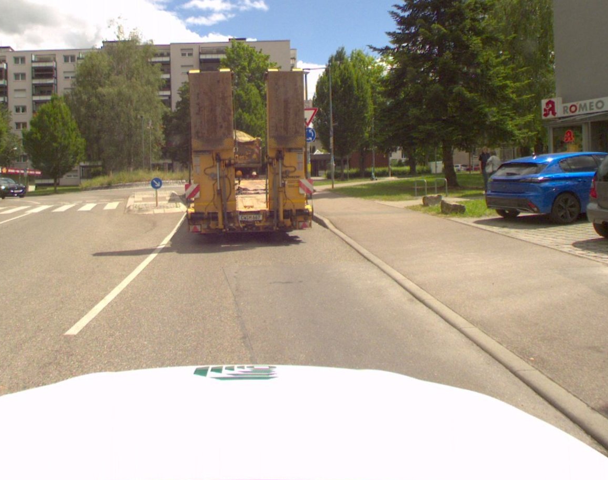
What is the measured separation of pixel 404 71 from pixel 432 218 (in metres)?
12.9

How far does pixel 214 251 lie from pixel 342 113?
29.7 m

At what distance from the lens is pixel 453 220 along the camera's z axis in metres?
12.7

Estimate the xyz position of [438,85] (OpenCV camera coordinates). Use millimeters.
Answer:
(6389, -7506, 25226)

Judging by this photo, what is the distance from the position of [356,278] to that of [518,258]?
2504 millimetres

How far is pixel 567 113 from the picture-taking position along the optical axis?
2143 centimetres

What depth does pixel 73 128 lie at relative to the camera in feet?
167

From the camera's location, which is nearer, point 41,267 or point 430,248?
point 41,267

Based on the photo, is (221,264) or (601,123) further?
(601,123)

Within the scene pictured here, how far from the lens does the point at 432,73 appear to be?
24.0m

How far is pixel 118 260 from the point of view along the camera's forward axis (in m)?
8.37

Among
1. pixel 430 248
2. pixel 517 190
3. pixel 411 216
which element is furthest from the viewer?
pixel 411 216

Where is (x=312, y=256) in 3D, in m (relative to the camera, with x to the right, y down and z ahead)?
(0.09, 0.25, 8.93)

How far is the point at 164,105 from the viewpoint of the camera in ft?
223

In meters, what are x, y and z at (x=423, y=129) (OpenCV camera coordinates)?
(4.96, -4.75, 22.27)

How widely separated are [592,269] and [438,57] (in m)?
21.4

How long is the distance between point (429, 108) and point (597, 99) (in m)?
6.16

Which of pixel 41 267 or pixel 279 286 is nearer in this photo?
pixel 279 286

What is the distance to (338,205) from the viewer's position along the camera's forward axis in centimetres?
1742

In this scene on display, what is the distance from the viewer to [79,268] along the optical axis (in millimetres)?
7620

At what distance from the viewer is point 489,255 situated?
8.39m

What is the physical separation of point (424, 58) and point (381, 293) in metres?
19.9

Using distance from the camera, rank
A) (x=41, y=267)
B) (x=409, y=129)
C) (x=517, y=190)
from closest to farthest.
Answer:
(x=41, y=267)
(x=517, y=190)
(x=409, y=129)
